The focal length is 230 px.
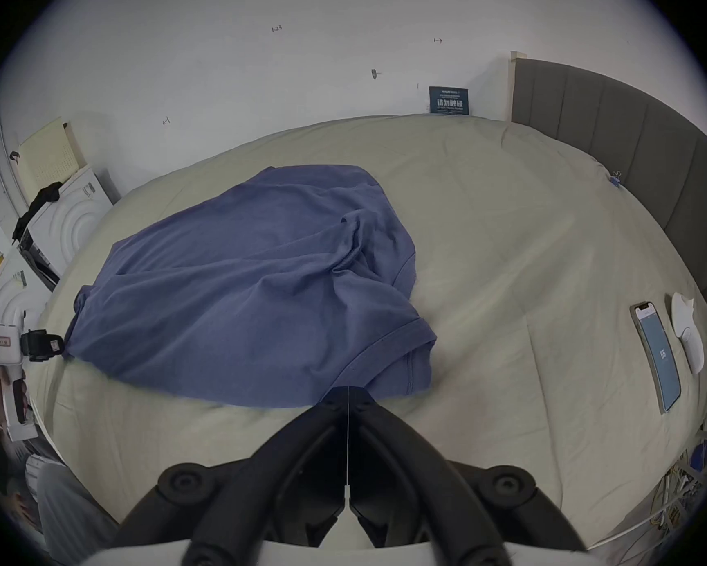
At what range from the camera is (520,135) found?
489mm

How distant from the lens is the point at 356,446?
7.6cm

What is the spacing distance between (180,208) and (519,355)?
0.642 m

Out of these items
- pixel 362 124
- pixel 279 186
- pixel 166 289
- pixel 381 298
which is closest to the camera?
pixel 381 298

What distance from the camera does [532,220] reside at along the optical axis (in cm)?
24.4

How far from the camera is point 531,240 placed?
0.734 ft

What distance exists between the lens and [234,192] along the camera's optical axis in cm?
33.5

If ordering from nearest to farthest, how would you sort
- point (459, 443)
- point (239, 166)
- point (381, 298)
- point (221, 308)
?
point (459, 443) < point (381, 298) < point (221, 308) < point (239, 166)

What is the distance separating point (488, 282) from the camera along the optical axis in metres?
0.198

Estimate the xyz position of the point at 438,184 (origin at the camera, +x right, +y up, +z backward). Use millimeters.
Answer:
(127, 147, -315)

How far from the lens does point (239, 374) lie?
6.61 inches

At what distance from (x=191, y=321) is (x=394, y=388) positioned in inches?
8.24

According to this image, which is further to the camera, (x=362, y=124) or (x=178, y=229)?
(x=362, y=124)

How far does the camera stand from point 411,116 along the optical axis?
2.335 feet

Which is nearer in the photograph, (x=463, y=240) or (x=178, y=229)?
(x=463, y=240)

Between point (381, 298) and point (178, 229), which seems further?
point (178, 229)

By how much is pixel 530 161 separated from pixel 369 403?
22.02 inches

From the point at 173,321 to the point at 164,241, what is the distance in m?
0.221

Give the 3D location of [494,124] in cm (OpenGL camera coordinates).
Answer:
(50.2, 56.4, -59.9)

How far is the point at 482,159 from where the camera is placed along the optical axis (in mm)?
366

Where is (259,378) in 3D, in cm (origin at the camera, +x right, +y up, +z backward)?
(-7.4, -7.5, -16.5)

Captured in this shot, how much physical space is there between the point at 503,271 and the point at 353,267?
15.2 cm

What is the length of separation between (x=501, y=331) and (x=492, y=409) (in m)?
0.066
